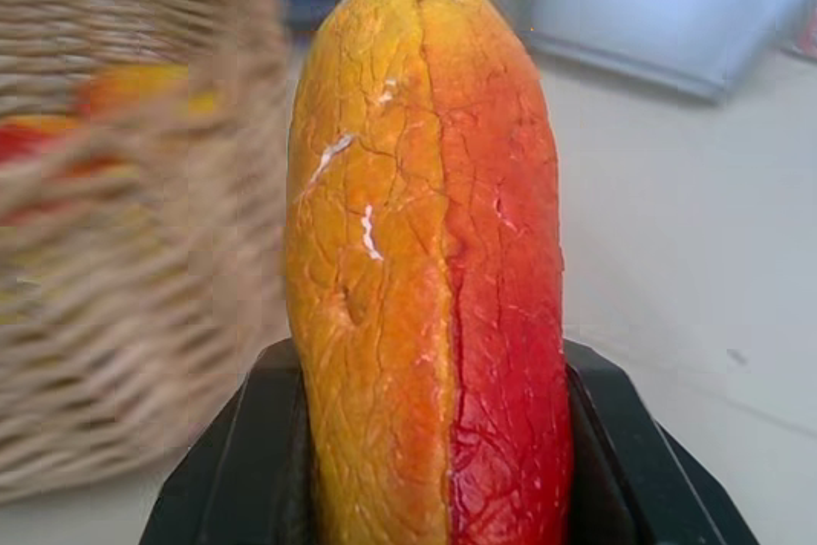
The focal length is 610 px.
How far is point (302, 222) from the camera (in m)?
0.075
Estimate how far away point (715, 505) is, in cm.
5.9
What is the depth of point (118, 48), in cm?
27.2
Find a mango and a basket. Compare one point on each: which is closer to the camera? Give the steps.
Mango: at (423, 238), depth: about 6.4 cm
Basket: at (72, 342), depth: about 13.4 cm
Compare the depths: 6.4 < 13.4
Answer: mango
